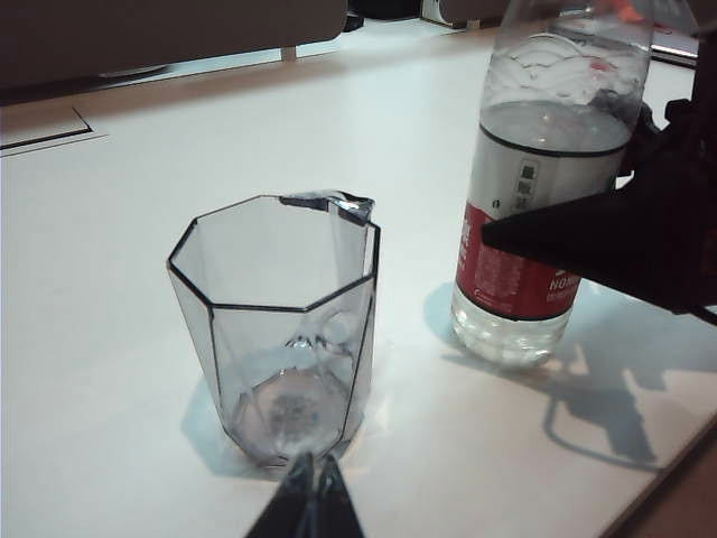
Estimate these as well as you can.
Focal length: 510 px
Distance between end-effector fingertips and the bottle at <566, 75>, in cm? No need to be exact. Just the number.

17

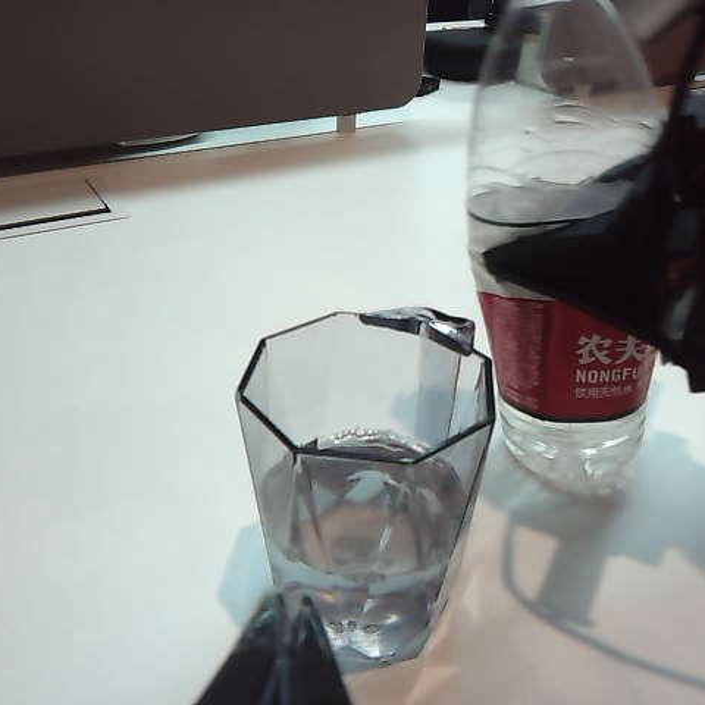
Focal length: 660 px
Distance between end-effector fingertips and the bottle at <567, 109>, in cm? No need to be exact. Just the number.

20

